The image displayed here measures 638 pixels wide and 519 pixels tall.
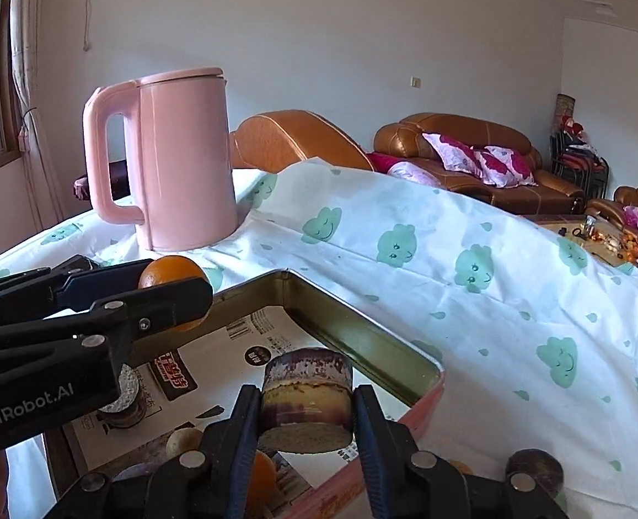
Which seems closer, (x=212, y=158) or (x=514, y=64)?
(x=212, y=158)

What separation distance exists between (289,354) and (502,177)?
281.4 cm

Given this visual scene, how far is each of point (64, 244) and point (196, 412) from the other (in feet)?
1.099

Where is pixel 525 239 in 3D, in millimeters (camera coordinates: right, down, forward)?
(233, -30, 331)

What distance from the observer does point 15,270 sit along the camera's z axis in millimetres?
304

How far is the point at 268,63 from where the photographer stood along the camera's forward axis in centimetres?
210.1

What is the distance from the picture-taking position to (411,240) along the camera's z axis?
0.384m

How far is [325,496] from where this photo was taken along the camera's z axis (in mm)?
110

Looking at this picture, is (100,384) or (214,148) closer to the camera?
(100,384)

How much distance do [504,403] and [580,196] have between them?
3667mm

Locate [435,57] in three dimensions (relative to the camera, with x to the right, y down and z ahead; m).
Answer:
(1.047, -1.854, 2.543)

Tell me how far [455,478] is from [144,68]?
2458 mm

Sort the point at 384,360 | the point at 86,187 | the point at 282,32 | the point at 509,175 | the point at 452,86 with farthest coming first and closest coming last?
the point at 452,86
the point at 509,175
the point at 282,32
the point at 86,187
the point at 384,360

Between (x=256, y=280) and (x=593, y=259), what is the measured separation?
36.7 centimetres

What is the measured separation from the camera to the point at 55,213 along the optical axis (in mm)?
1584

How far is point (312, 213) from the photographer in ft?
1.425

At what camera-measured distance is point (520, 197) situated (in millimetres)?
2279

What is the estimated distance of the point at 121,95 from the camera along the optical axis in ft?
0.945

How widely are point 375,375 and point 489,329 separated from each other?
0.415ft

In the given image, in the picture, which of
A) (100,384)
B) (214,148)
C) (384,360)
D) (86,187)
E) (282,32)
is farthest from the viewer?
(282,32)

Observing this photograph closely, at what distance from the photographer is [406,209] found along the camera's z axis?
1.324ft

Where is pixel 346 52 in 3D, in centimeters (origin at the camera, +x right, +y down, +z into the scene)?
(22.1, -161.5, 226.5)

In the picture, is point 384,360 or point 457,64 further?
point 457,64
